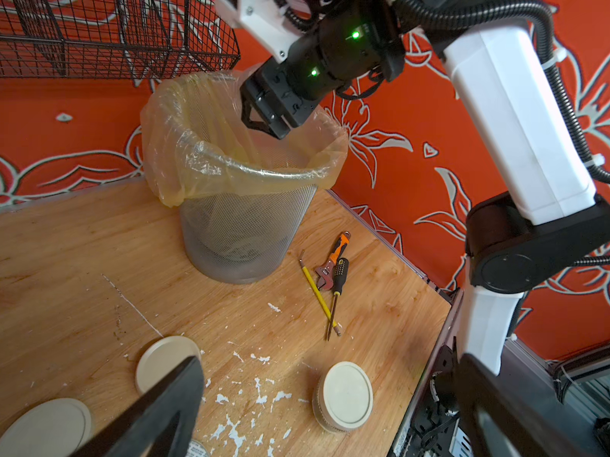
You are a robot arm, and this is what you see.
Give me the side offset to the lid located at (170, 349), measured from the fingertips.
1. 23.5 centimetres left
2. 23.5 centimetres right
1.
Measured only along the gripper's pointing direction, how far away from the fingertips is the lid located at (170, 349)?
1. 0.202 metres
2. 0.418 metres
1.
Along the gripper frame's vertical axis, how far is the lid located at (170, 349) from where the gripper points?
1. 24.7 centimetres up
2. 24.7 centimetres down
2.
